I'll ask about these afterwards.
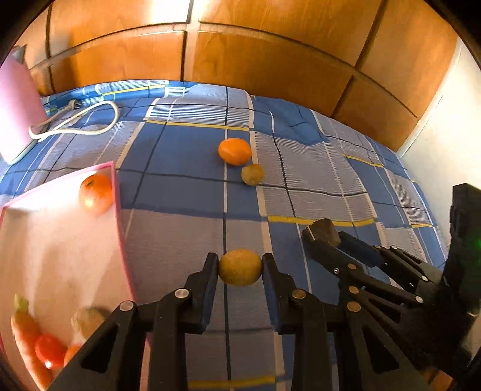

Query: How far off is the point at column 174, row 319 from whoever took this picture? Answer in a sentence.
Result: Its depth is about 0.058 m.
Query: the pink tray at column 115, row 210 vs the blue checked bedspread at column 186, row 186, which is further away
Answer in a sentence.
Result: That would be the blue checked bedspread.
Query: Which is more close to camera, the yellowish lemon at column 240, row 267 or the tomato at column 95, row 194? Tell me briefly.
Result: Closer: the yellowish lemon
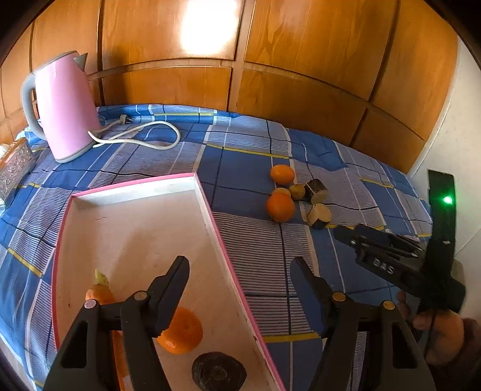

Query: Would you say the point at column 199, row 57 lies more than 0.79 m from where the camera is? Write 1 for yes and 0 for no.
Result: 0
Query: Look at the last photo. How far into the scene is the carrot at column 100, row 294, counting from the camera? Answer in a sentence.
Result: It's 0.114 m away.
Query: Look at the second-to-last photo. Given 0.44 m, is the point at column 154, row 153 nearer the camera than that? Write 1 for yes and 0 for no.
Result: 1
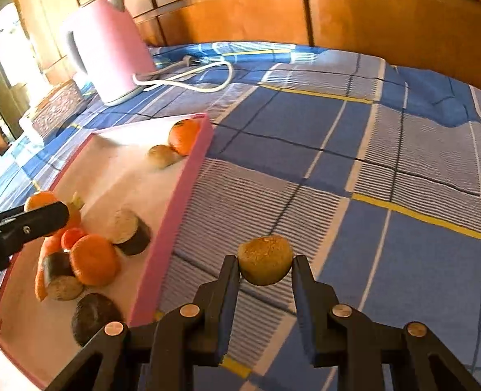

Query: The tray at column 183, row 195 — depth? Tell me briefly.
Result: Somewhere near 0.208 m.
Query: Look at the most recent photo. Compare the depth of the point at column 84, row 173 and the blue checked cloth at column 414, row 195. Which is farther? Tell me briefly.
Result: Probably the point at column 84, row 173.
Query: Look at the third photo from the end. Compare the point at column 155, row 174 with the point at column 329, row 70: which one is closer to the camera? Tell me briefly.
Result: Closer: the point at column 155, row 174
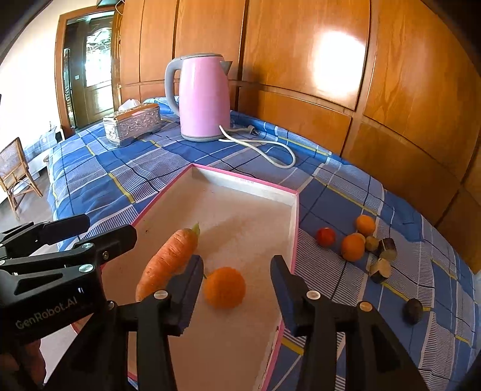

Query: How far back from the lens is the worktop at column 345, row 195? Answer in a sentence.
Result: I'd say 0.343 m.
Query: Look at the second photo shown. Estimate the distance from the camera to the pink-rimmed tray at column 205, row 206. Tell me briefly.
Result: Looks like 0.207 m.
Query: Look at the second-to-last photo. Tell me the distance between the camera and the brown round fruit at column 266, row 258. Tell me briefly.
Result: Close to 0.109 m.
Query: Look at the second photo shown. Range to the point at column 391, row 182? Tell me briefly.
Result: 0.398 m from the camera.
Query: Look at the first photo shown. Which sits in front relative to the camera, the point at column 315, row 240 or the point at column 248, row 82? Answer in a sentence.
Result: I'd say the point at column 315, row 240.
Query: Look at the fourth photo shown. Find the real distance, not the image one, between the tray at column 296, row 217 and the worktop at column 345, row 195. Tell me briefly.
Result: Roughly 0.189 m.
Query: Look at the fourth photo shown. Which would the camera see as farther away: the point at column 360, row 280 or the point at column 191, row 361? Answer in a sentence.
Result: That's the point at column 360, row 280.
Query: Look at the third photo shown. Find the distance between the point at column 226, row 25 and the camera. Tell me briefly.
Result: Roughly 0.442 m.
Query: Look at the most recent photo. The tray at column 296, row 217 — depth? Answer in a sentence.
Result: The tray at column 296, row 217 sits about 0.239 m away.
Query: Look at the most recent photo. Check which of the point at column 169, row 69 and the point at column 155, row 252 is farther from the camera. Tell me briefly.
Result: Looks like the point at column 169, row 69.
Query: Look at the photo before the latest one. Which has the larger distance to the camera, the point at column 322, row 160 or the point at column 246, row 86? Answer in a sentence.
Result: My answer is the point at column 246, row 86.
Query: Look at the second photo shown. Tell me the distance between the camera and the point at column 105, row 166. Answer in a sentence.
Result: That's 0.262 m.
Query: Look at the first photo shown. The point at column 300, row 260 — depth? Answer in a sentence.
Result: The depth is 0.170 m.
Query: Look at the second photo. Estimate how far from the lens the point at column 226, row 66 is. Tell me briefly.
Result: 0.342 m or so.
